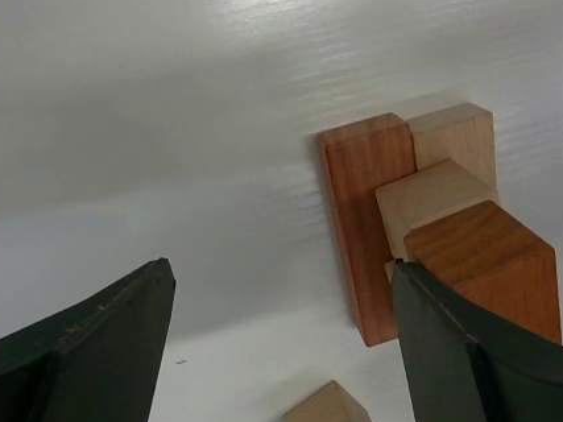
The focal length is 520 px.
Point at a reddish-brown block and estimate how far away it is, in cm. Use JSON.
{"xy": [477, 251], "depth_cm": 13.4}
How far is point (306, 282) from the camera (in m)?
0.204
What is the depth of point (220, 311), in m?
0.201
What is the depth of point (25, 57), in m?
0.149
